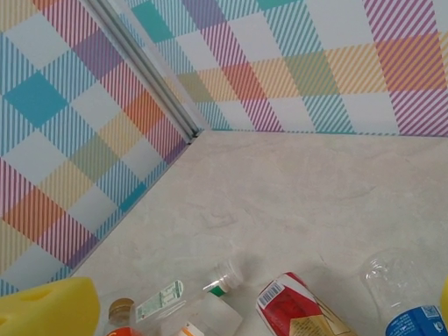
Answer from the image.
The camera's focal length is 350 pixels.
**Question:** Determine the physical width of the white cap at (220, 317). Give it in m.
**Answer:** 0.032 metres

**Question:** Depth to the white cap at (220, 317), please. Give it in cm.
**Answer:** 42.1 centimetres

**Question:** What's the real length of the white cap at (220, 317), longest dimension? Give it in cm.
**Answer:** 5.6 centimetres

